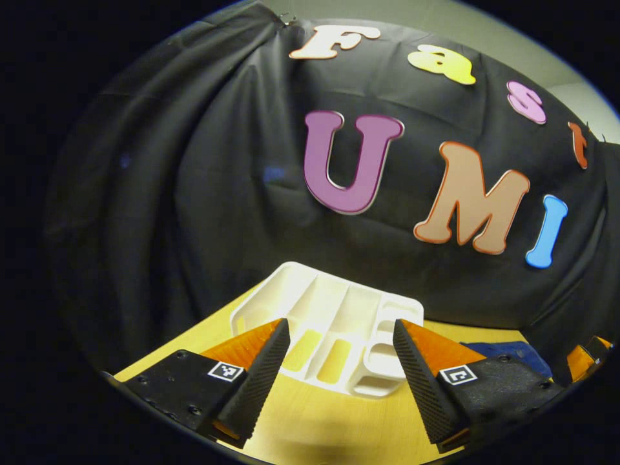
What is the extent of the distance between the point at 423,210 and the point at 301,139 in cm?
39.0

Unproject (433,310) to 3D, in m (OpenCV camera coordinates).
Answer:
(0.391, 0.294, 0.539)

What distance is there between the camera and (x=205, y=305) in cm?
65.7

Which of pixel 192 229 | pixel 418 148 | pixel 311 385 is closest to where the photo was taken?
pixel 311 385

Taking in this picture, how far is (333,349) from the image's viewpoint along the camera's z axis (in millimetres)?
417

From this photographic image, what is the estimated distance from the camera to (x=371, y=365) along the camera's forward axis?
228 millimetres

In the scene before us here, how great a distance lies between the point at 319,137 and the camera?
49.3 cm

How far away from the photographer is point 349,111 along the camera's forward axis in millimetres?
445

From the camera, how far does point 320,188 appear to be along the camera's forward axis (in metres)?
0.534

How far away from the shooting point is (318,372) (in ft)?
1.113

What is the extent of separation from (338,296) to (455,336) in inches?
18.46

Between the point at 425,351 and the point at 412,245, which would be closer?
the point at 425,351

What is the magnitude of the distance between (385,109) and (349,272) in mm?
534

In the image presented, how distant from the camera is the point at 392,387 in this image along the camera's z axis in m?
0.252

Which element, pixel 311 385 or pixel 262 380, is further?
pixel 311 385

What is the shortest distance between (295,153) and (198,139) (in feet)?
0.972

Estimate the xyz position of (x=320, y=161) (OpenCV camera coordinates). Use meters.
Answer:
(0.022, -0.212, 0.512)

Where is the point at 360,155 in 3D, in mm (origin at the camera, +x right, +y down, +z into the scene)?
(118, -216, 466)

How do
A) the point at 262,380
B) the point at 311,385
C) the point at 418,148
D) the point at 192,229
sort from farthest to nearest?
1. the point at 192,229
2. the point at 418,148
3. the point at 311,385
4. the point at 262,380

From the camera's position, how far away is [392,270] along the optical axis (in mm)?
549

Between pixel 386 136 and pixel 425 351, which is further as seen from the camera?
pixel 386 136

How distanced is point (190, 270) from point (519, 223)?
1058 millimetres

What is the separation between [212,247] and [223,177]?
0.244 metres
